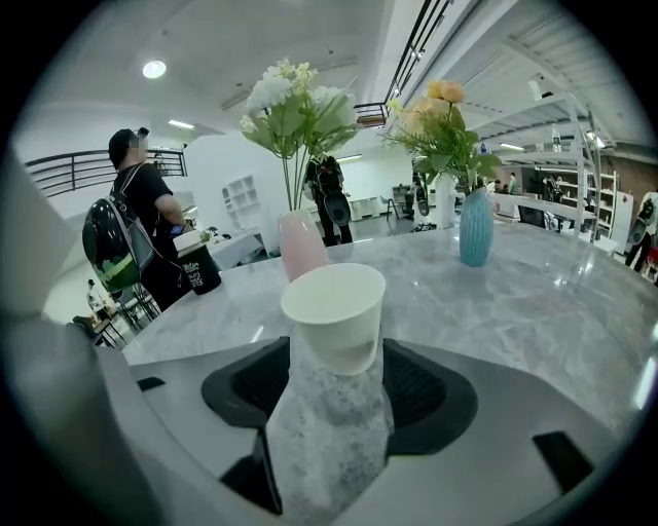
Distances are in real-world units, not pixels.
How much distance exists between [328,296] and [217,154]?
4452 mm

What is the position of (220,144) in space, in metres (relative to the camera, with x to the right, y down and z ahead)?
(-2.552, -2.762, 2.562)

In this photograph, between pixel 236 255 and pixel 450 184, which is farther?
pixel 450 184

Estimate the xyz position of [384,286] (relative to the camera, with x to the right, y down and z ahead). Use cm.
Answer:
(3.3, 1.4, 9.6)

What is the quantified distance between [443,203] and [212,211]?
187.14 inches

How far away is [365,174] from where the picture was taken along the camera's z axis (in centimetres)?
423.7

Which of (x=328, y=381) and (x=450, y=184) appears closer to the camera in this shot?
(x=328, y=381)

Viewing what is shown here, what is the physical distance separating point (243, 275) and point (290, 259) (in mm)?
294

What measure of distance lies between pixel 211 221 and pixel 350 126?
4.222 m

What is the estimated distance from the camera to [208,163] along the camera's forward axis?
2.686 metres

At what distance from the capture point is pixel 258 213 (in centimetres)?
314.4

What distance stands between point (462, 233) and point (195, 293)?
603 millimetres

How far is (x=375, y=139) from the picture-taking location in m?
3.719

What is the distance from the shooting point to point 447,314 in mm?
143

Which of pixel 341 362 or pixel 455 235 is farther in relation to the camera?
pixel 455 235

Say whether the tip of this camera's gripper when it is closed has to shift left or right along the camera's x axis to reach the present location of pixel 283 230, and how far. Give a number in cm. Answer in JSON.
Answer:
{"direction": "left", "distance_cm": 4.8}

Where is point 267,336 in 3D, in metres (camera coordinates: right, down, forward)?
(-0.078, 0.088, 0.172)

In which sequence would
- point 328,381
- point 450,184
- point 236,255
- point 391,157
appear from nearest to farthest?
point 328,381 < point 236,255 < point 450,184 < point 391,157

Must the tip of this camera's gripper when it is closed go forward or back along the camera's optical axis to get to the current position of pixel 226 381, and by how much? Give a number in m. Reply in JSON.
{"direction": "back", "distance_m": 0.062}

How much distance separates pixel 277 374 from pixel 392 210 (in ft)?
17.044

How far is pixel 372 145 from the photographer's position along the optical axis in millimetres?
3815

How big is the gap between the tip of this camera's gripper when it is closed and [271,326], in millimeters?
114

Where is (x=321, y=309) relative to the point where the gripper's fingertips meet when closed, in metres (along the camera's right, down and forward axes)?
(0.001, -0.027, -0.018)

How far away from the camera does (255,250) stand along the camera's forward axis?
4.879 ft

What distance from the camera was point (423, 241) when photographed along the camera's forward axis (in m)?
0.351

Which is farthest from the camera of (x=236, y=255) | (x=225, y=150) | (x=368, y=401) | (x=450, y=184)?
(x=225, y=150)

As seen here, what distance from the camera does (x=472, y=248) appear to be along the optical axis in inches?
7.73
